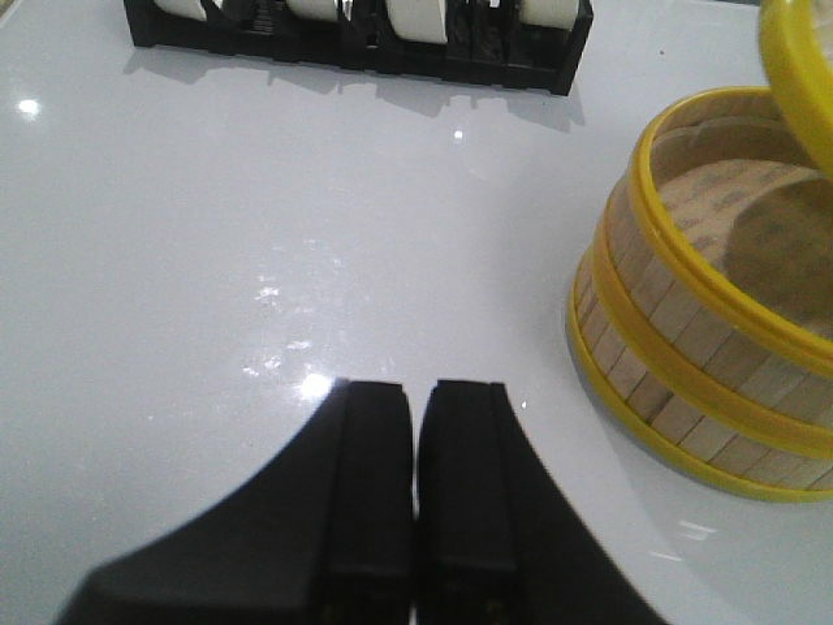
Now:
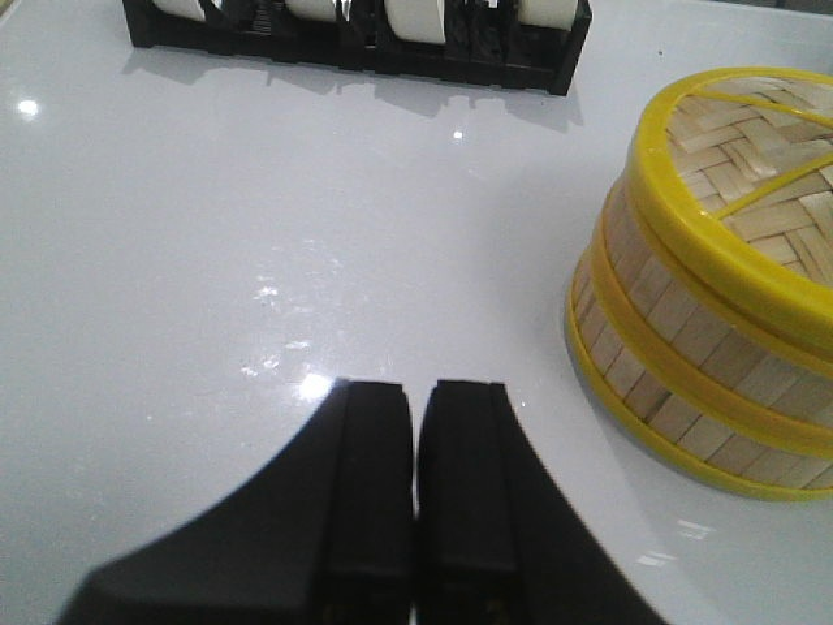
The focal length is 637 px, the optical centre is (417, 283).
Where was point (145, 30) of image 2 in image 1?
[146, 29]
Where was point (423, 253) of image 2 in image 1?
[425, 253]
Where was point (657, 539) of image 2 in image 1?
[660, 540]
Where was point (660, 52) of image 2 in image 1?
[661, 52]
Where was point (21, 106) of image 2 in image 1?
[22, 105]
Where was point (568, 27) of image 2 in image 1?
[569, 27]
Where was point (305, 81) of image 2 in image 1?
[306, 80]
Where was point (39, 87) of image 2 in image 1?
[40, 87]
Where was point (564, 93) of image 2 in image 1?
[565, 92]
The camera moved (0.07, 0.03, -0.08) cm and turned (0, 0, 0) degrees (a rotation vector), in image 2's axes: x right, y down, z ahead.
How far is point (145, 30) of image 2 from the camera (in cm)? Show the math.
Same point in image 1: (146, 29)
Lens distortion: small
Corrected for the turn = (146, 29) rotated by (0, 0, 0) degrees = (146, 29)
Shift in x = 146 - 145 = 1 px, too small to triangulate
Estimated depth ≈ 57.2 cm
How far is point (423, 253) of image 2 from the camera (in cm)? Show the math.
Same point in image 1: (425, 253)
Lens distortion: small
Corrected for the turn = (425, 253) rotated by (0, 0, 0) degrees = (425, 253)
Shift in x = 425 - 423 = 2 px, too small to triangulate
Estimated depth ≈ 46.1 cm
